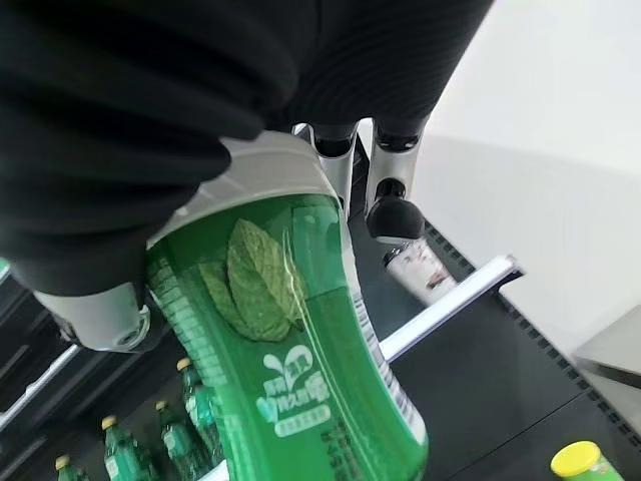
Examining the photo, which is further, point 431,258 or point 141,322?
point 431,258

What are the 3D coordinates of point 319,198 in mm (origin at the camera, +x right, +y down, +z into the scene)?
(4, -15, 80)

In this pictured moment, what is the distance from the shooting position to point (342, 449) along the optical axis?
0.08 metres

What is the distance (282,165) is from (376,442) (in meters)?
0.07

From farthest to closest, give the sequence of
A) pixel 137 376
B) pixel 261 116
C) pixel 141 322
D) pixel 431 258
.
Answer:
pixel 137 376 → pixel 431 258 → pixel 141 322 → pixel 261 116

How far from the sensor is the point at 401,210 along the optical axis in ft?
0.43

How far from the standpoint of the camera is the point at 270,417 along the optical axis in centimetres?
7.7

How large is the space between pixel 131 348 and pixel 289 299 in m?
0.06

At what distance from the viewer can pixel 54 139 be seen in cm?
4.3

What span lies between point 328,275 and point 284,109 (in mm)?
41

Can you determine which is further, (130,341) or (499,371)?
(499,371)

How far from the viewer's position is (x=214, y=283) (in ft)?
0.24

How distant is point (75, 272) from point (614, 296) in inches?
33.07

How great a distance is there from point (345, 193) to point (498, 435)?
61.3cm

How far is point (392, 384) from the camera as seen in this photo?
0.286ft

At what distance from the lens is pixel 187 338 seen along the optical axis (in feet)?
0.27

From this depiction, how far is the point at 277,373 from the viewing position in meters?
0.08

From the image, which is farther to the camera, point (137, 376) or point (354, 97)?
point (137, 376)

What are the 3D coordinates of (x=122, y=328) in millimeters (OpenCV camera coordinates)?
(-49, 19, 85)

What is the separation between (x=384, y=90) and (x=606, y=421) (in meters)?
0.70

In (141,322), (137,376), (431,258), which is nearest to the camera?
(141,322)

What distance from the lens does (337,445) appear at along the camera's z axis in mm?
76

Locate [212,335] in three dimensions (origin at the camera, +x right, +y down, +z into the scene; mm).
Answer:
(-22, 19, 77)
